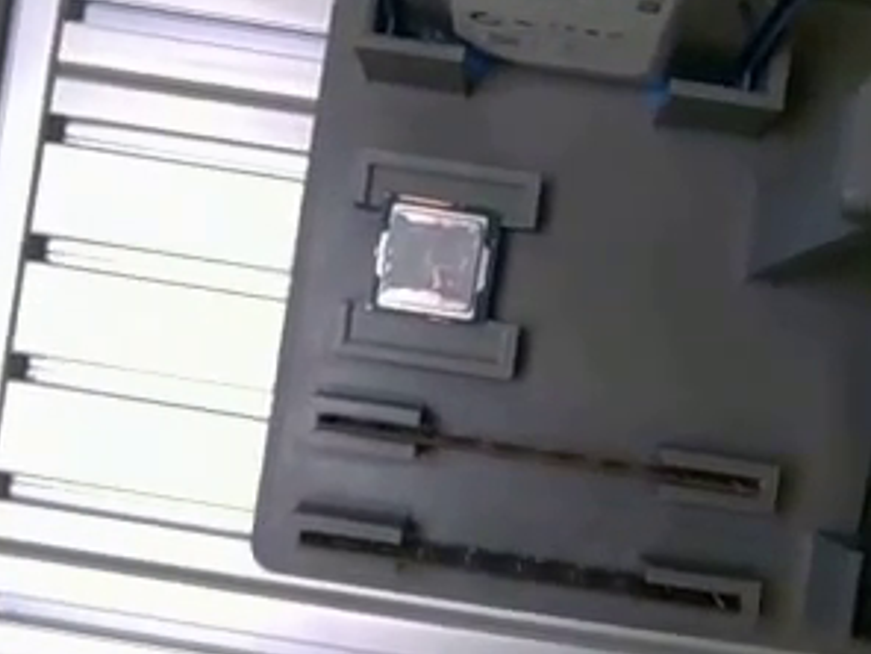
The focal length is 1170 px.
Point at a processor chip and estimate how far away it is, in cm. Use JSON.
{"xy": [434, 248], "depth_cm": 35.9}
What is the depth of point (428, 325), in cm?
36.3
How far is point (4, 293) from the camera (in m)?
0.378
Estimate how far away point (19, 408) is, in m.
0.379
